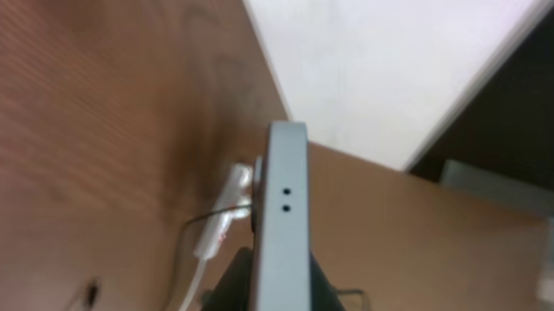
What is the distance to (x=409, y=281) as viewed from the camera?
3.293 ft

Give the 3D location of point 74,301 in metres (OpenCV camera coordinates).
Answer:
(-0.243, 0.174, 0.398)

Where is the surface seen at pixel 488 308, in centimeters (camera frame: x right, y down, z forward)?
(57.9, 42.0, 94.0)

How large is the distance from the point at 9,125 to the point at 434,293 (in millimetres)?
1065

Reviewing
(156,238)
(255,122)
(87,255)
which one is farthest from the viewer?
(255,122)

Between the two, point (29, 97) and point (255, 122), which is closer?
point (29, 97)

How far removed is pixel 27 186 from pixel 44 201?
27 millimetres

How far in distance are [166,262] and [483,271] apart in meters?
0.877

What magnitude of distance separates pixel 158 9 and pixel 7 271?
293 mm

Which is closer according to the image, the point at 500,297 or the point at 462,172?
the point at 500,297

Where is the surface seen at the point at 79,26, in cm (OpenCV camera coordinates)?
(-16.9, -11.0, 27.9)

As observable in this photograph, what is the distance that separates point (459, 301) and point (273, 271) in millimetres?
1097

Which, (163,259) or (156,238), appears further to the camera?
(163,259)

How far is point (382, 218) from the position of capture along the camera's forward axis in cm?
107.4

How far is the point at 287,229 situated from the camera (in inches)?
3.12

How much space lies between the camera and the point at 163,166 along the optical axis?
47.8 centimetres

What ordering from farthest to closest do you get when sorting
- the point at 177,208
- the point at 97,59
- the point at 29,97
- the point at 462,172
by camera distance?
the point at 462,172 → the point at 177,208 → the point at 97,59 → the point at 29,97

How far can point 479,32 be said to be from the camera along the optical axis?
0.411 meters

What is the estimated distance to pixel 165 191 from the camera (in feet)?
1.657

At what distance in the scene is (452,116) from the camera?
641 millimetres

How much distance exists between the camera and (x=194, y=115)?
1.672 ft

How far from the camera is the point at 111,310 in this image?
1.573ft

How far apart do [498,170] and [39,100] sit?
1170 millimetres
